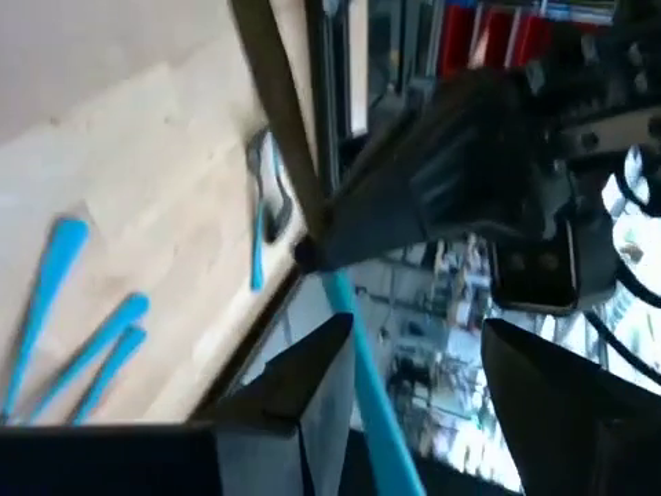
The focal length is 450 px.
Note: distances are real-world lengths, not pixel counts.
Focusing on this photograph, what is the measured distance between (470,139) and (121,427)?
135mm

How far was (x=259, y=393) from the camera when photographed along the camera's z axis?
66 mm

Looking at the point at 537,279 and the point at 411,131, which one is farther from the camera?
the point at 537,279

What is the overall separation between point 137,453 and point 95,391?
32.8 cm

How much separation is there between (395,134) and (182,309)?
294mm

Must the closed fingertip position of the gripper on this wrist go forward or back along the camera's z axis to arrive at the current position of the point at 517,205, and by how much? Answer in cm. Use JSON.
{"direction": "forward", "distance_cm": 4.3}

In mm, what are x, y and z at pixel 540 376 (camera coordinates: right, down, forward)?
(34, 21, 70)

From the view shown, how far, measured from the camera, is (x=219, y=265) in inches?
16.68

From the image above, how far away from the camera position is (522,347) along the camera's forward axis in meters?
0.08

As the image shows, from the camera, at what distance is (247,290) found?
48.6 cm

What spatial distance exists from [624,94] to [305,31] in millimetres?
388

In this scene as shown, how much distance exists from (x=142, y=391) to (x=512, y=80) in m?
0.35

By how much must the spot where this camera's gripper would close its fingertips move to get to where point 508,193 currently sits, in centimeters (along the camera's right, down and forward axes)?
(4.1, -3.8, 4.3)

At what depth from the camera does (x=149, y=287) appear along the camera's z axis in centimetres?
34.4

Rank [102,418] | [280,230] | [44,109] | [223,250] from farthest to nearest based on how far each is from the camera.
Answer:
[280,230]
[223,250]
[102,418]
[44,109]

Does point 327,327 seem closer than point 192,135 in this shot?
Yes

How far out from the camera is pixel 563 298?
18.4 cm

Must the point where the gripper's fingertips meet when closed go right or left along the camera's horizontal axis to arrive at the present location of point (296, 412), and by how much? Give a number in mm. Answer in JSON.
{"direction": "left", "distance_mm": 26}

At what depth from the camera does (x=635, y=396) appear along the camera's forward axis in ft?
0.20

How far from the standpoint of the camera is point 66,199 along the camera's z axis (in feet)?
0.86

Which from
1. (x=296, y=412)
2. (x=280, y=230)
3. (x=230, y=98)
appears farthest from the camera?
(x=280, y=230)

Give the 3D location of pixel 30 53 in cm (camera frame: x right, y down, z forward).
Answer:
(-14.2, -9.3, 22.6)

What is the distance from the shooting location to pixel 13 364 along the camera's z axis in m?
0.26

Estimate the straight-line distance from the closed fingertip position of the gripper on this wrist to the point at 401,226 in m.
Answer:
0.04

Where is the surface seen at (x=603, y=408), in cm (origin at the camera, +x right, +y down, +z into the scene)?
(3.7, 2.2, 5.7)

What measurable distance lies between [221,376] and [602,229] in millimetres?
395

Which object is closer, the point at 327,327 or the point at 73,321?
the point at 327,327
